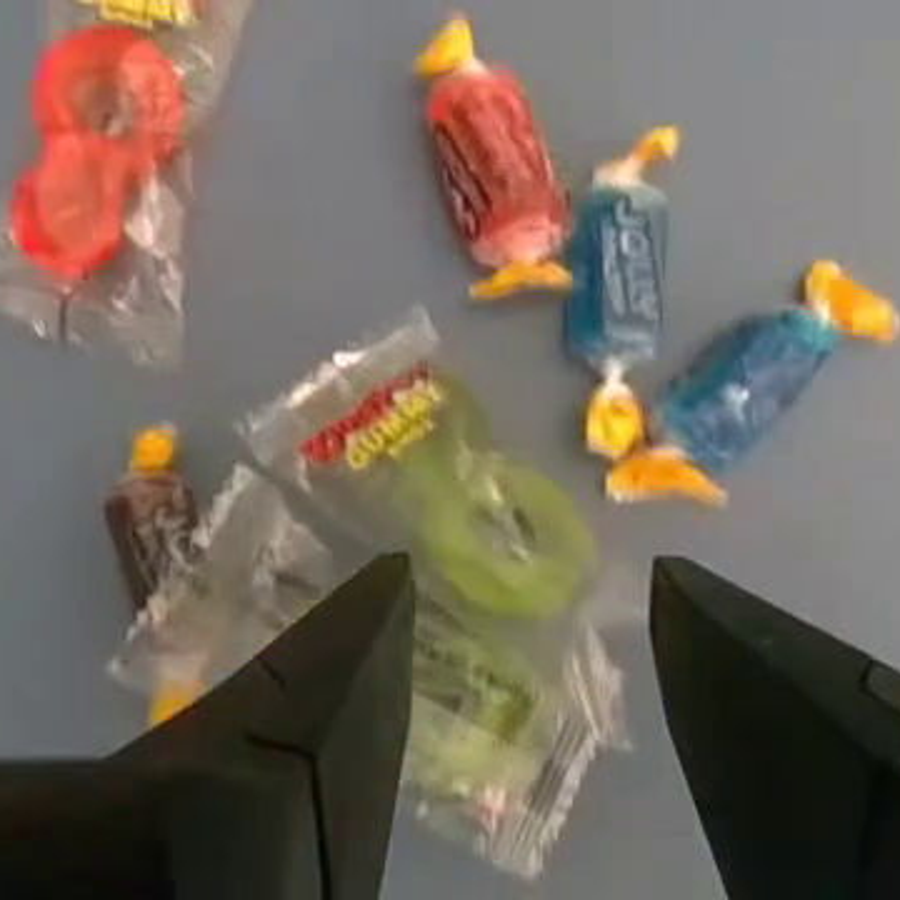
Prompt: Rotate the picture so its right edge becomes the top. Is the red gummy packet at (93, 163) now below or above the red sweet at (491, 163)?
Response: below

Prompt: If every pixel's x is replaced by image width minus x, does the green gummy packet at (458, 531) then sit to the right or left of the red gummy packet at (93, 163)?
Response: left

